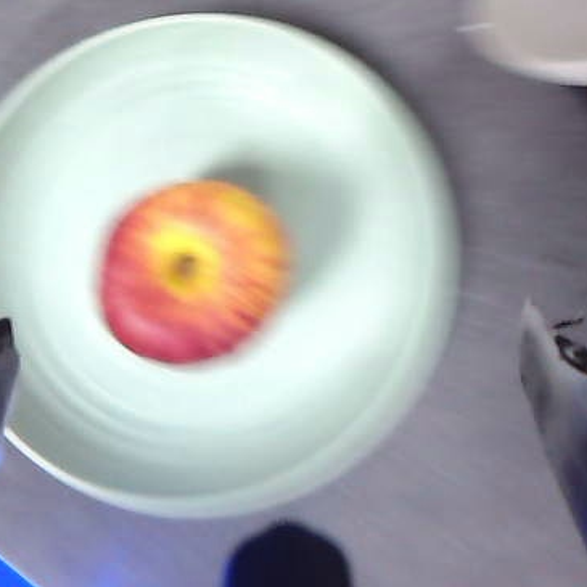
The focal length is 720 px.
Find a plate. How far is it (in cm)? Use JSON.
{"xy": [161, 102], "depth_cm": 30.1}
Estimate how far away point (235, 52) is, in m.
0.293
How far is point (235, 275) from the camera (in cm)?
24.6
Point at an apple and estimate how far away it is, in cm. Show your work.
Position in the image: (193, 275)
Opposite edges: (102, 271), (288, 271)
Apparent span = 288 - 102 = 186 px
Physical span ≈ 6.5 cm
Depth = focal length * physical span / apparent span = 720 * 6.5 / 186 = 25.2 cm
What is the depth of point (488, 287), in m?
0.316
